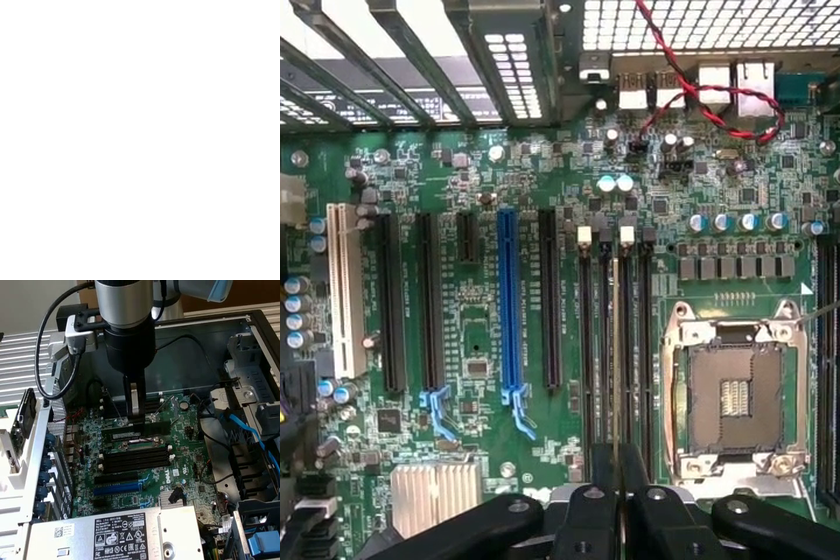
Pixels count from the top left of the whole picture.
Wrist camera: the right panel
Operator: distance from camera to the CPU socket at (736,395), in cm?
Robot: 23.7 cm
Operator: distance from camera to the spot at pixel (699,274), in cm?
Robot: 23.3 cm
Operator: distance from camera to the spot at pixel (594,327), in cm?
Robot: 23.8 cm
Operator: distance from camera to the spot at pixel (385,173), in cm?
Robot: 24.0 cm
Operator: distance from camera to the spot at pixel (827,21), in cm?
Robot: 17.3 cm
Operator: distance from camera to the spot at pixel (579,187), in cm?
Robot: 23.7 cm
